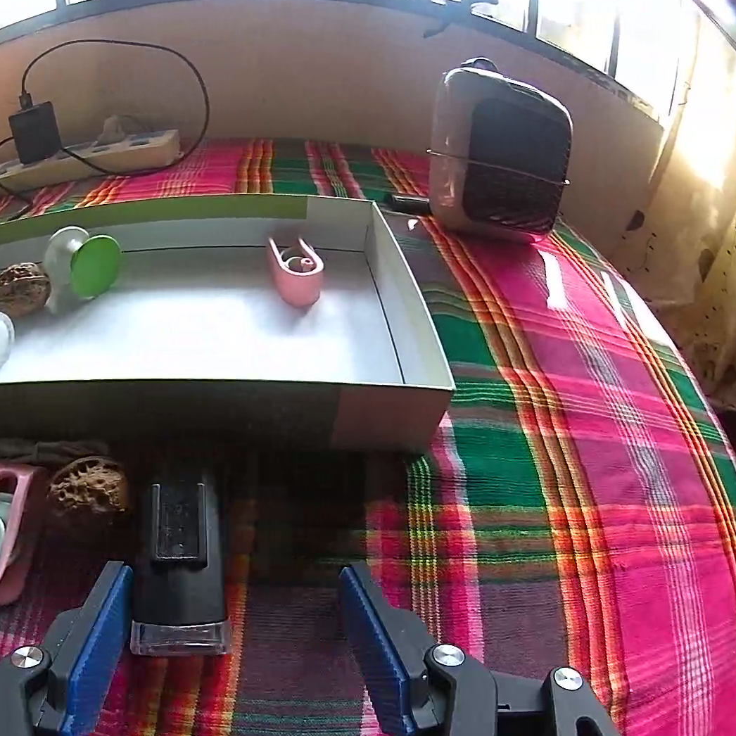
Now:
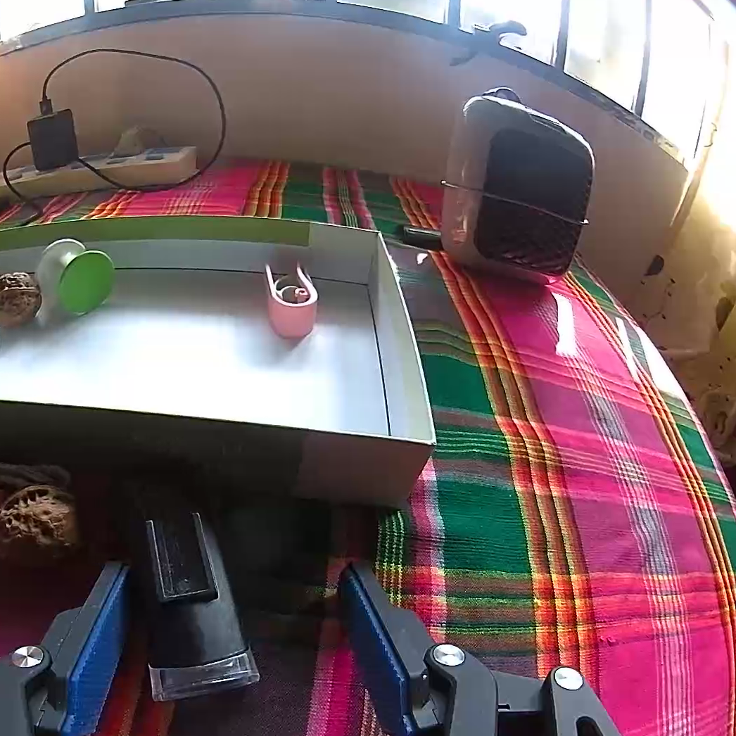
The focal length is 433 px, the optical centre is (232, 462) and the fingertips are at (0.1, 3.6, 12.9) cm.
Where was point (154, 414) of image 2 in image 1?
[179, 379]
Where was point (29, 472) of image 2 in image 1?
[71, 447]
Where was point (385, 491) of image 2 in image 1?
[409, 438]
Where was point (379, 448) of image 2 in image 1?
[400, 397]
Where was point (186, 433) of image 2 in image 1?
[213, 396]
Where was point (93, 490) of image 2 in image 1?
[133, 459]
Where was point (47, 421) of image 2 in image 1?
[76, 398]
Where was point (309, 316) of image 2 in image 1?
[317, 284]
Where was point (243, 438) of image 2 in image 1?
[269, 396]
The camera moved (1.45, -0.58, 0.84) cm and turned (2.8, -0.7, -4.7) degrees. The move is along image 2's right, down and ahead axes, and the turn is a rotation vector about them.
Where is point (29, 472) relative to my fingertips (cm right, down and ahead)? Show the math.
Match in image 1: (71, 447)
Lens distortion: too large to triangulate
Depth by eye ≈ 13.4 cm
Right of the camera ≈ -6.8 cm
Down from the camera ≈ 0.4 cm
Offset = (right, down, depth) - fingertips = (-6.8, 0.4, 13.4) - (0.1, 3.6, 12.9) = (-6.9, -3.2, 0.5) cm
Between the fingers? no
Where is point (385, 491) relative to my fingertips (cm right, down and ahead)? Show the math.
Match in image 1: (409, 438)
Lens distortion: too large to triangulate
Depth by eye ≈ 13.0 cm
Right of the camera ≈ 4.8 cm
Down from the camera ≈ 0.9 cm
Offset = (right, down, depth) - fingertips = (4.8, 0.9, 13.0) - (0.1, 3.6, 12.9) = (4.7, -2.7, 0.1) cm
Between the fingers? no
